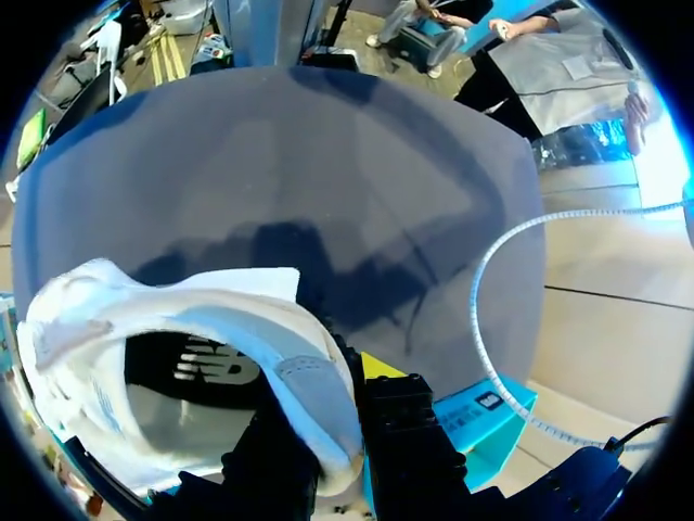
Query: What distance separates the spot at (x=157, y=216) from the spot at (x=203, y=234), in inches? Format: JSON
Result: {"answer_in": 3.3}
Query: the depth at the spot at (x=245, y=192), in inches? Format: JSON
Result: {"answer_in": 10.9}
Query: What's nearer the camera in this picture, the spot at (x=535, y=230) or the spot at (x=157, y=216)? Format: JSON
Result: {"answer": "spot at (x=157, y=216)"}
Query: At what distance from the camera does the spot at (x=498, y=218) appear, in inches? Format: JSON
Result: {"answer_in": 16.1}
